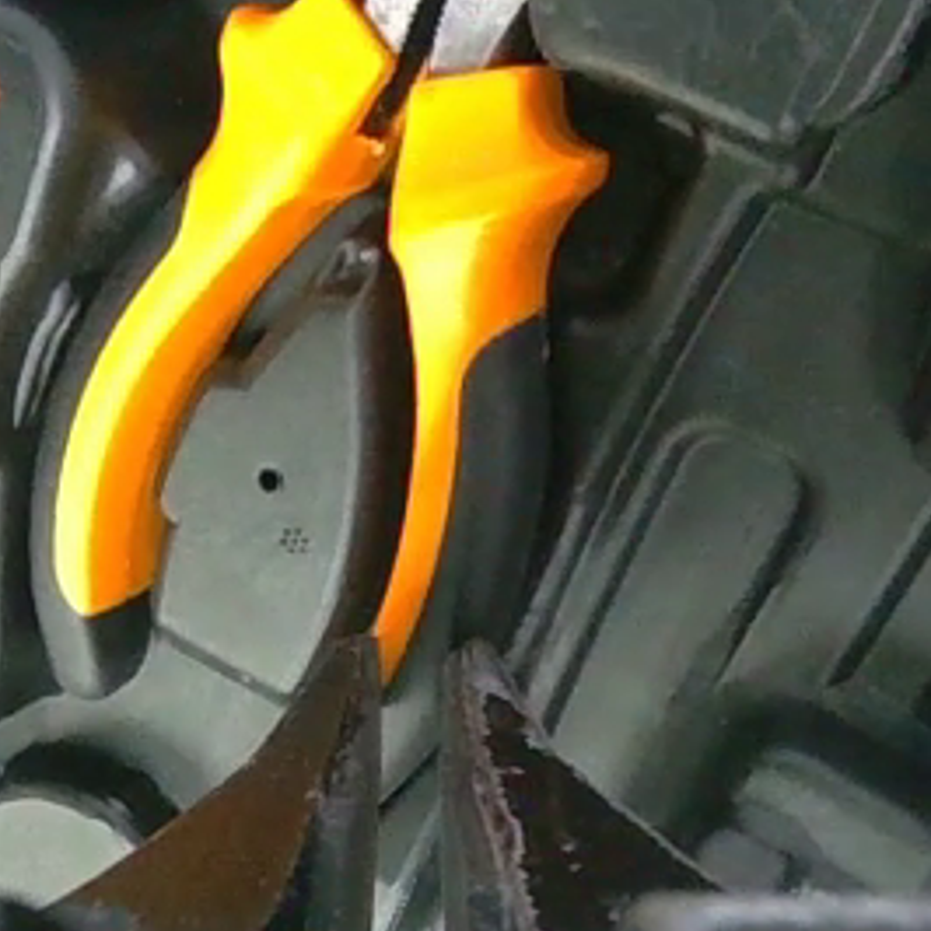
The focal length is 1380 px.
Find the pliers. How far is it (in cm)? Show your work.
Location: (348, 85)
Edge pixels: (218, 119), (589, 194)
Size in pixels = √((589 - 218)² + (194 - 119)²) = 379 px
True size ≈ 3.7 cm
Depth = focal length · true size / size in pixels = 1380 · 3.7 / 379 = 13.5 cm
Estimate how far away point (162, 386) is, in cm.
14.4
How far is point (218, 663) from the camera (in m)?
0.155
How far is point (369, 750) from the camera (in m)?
0.117
